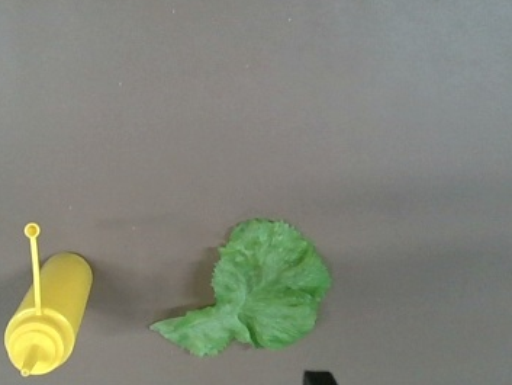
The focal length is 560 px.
**Question:** Assuming the lens faces south, is the green lettuce leaf at (271,281) west or east of the yellow squeeze bottle at (39,339)?
1. east
2. west
**Answer:** 2.

**Question:** If some code reports x(the yellow squeeze bottle at (39,339)) > x(the green lettuce leaf at (271,281)) for this photo, which way across the image, left or right, does its x-axis run?
1. left
2. right
**Answer:** 1.

